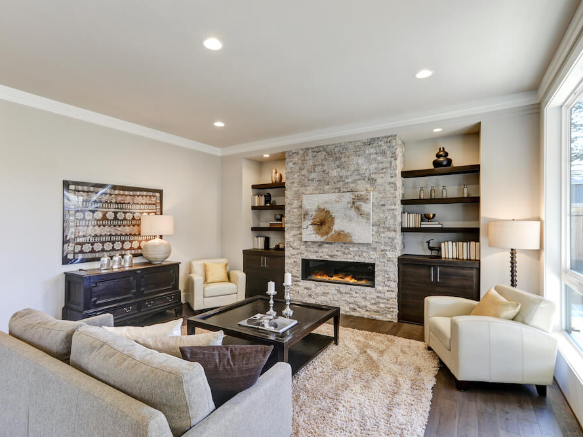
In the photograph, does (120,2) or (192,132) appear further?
(192,132)

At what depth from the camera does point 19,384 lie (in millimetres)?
1557

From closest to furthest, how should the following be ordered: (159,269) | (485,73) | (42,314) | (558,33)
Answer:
1. (42,314)
2. (558,33)
3. (485,73)
4. (159,269)

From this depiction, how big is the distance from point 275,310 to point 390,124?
2893mm

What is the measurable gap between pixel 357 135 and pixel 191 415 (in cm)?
423

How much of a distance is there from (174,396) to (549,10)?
10.3 ft

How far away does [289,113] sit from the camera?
4179 mm

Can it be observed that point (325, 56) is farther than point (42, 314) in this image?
Yes

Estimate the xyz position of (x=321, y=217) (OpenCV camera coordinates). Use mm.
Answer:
(459, -21, 4950)

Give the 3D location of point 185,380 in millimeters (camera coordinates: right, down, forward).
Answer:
(-392, 597, 1192)

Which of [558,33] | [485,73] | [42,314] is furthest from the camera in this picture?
[485,73]

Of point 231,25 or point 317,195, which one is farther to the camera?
point 317,195

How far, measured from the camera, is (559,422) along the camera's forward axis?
2.19m

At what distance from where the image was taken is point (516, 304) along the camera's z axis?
8.72 ft

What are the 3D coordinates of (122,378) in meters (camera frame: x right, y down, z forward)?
(-0.66, 0.63, 1.27)

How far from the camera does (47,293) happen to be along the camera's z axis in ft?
12.1

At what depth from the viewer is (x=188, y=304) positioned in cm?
525

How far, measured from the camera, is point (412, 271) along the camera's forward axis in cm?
437

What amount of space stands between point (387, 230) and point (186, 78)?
3.11 meters

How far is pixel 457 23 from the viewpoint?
2.34m

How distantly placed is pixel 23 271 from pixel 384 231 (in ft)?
14.3

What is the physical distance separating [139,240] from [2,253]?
1.53m

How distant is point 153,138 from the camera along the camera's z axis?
4.85 metres
